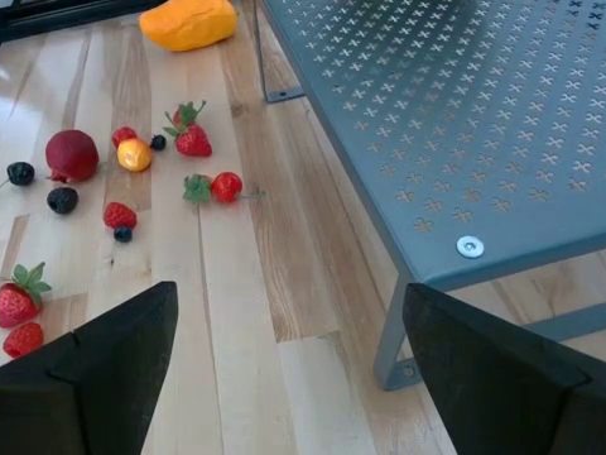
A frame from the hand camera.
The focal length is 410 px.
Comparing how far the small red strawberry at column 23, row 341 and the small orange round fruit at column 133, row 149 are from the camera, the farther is the small orange round fruit.
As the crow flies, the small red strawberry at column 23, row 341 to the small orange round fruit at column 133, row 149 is 7 in.
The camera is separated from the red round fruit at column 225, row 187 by 14 in.
